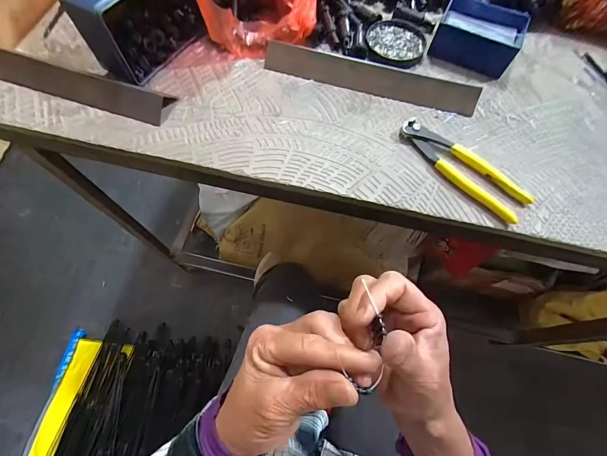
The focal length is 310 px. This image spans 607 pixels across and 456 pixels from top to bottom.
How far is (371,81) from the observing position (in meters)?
0.42

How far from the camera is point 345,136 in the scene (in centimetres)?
38.6

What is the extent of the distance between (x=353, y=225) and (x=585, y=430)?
1.15m

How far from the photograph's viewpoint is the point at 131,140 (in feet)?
1.21

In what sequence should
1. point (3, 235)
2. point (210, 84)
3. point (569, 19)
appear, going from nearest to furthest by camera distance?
point (210, 84), point (569, 19), point (3, 235)

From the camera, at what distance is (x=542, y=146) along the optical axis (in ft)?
1.29

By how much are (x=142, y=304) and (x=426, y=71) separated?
42.46 inches

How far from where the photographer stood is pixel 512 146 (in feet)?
1.28

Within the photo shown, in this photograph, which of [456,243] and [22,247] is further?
[22,247]

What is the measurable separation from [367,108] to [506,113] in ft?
0.62

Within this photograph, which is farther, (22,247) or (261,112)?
(22,247)

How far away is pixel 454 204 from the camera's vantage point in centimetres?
35.2

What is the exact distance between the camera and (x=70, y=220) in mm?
1450

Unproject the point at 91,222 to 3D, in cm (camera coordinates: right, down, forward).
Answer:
(-103.9, -2.5, 151.1)

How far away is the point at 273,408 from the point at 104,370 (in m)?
1.05

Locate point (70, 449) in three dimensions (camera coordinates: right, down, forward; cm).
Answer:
(-66.1, 63.0, 87.7)

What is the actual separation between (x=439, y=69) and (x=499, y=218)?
246 millimetres

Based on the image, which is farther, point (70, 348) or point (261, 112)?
point (70, 348)

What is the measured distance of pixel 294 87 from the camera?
1.376 feet

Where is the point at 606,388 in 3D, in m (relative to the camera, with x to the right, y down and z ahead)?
(1.069, 0.566, 1.087)

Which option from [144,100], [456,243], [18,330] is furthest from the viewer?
[18,330]

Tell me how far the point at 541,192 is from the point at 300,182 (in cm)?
28.7

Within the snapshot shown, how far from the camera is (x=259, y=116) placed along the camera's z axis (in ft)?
1.29
